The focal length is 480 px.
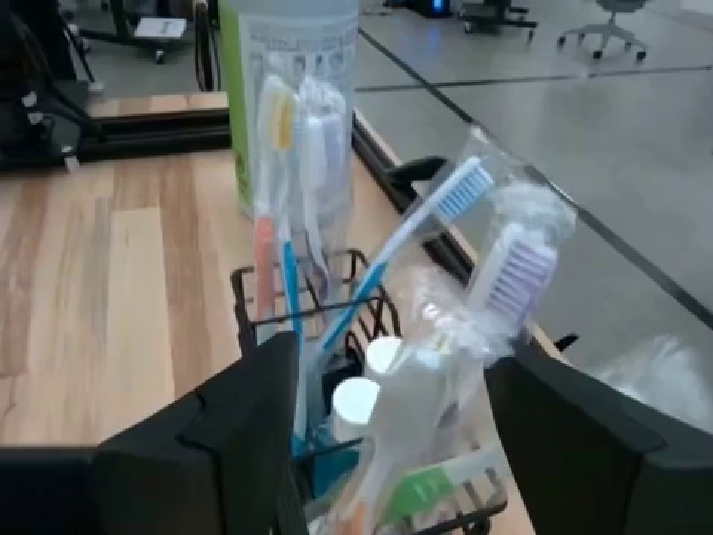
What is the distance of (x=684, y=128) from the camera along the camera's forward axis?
9.601 feet

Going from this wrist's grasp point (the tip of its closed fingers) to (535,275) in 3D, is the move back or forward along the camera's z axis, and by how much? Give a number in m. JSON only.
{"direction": "forward", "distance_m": 0.022}

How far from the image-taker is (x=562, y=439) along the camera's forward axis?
73mm

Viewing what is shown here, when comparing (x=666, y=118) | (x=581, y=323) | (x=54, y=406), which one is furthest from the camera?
(x=666, y=118)

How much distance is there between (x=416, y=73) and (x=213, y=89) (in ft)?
7.361

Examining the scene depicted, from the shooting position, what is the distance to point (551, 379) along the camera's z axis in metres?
0.078

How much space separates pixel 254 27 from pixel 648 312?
1.741m

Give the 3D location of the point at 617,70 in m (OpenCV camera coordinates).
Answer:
(1.983, -1.498, 3.682)

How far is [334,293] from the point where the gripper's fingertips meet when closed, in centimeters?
14.1

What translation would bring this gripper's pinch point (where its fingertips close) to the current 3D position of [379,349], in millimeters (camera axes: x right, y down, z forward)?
(2, 18, 107)

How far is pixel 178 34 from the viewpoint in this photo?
10.183 ft

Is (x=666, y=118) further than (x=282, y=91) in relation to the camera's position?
Yes

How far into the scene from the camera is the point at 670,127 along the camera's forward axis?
2931 millimetres

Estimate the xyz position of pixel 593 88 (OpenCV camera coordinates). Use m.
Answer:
(1.628, -1.231, 3.327)

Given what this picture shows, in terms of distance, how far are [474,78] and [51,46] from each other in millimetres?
3138

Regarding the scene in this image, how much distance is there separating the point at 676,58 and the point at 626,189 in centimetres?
257.1

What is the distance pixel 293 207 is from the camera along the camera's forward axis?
23.3 centimetres

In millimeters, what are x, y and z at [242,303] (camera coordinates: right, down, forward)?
(-59, 19, 250)

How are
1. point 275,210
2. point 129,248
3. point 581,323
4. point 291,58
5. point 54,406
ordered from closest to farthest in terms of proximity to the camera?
1. point 275,210
2. point 54,406
3. point 291,58
4. point 129,248
5. point 581,323

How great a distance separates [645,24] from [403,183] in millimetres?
5626

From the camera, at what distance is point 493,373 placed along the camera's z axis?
0.097 metres

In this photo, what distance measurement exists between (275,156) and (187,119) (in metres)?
0.414

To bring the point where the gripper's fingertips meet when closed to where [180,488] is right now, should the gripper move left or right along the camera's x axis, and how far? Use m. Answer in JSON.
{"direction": "left", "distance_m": 0.026}

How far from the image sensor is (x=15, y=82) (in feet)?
1.506

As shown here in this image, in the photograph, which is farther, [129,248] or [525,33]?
[525,33]

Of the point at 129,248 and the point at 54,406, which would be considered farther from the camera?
the point at 129,248

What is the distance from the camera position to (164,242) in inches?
16.68
